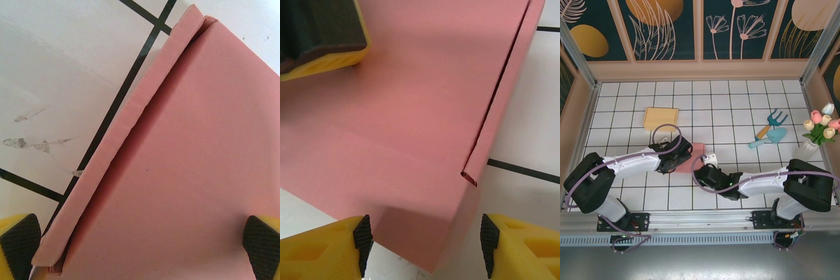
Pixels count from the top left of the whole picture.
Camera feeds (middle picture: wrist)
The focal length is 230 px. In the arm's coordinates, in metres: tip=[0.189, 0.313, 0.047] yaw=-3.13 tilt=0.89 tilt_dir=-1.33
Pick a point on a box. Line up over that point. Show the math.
Box: at (421, 233)
Spot straight below the gripper: (425, 227)
Offset right in the image ≈ -0.002 m
Offset up in the image ≈ -0.002 m
Image right, in the arm's axes = (cos(yaw), sin(yaw)) = (cos(-3.13), sin(-3.13)) = (-1.000, -0.012)
Image up, in the arm's axes = (-sin(yaw), cos(yaw)) = (0.012, -1.000)
Move = offset right * image right + offset up * image up = -0.002 * (-1.000, -0.012) + (-0.002) * (0.012, -1.000) = (0.002, 0.002) m
New position = tip + move = (0.189, 0.313) + (0.002, 0.002) = (0.191, 0.315) m
Length of the move = sqrt(0.002^2 + 0.002^2) = 0.003 m
Already lined up (within 0.02 m)? 0.003 < 0.02, so yes
